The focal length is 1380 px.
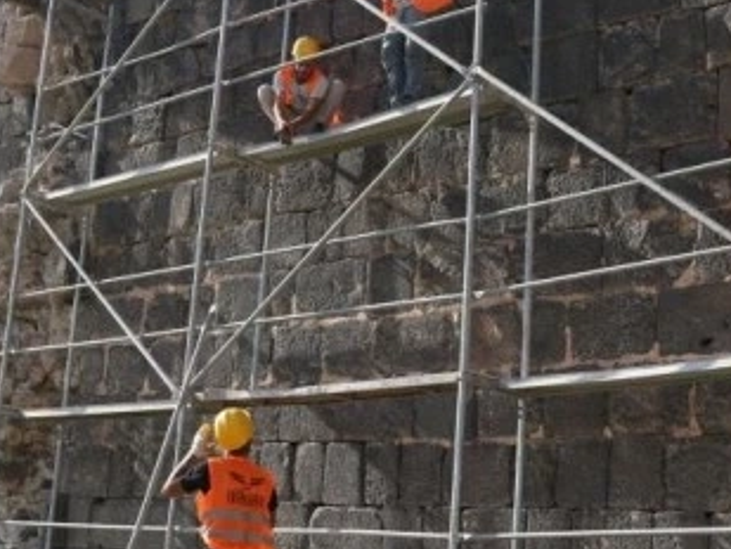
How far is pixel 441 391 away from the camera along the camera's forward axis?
6.44 metres

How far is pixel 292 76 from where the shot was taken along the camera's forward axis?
7397 millimetres

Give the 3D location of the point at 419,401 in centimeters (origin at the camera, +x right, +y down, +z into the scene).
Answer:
(26, 61, 661)

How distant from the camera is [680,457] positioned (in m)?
5.72

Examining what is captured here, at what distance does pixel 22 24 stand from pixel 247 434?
198 inches

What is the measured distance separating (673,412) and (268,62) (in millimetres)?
3434

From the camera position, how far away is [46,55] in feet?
29.3

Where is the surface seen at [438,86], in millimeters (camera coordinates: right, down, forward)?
(383, -981, 7212)

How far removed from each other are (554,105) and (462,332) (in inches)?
52.4

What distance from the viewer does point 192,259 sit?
8.05 metres

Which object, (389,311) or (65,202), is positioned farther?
(65,202)

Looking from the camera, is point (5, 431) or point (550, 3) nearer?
point (550, 3)

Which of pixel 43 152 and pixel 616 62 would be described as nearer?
pixel 616 62

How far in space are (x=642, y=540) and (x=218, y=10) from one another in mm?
4338

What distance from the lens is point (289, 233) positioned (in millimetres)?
7543

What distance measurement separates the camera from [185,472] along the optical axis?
524 centimetres

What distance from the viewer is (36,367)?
8.43 metres

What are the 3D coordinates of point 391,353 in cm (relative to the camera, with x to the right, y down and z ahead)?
(13, 39, 685)

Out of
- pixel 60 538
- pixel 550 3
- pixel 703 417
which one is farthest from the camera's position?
pixel 60 538

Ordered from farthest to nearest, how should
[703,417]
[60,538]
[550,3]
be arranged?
1. [60,538]
2. [550,3]
3. [703,417]

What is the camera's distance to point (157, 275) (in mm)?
8101

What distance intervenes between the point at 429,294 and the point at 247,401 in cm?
107

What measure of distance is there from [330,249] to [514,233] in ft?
3.83
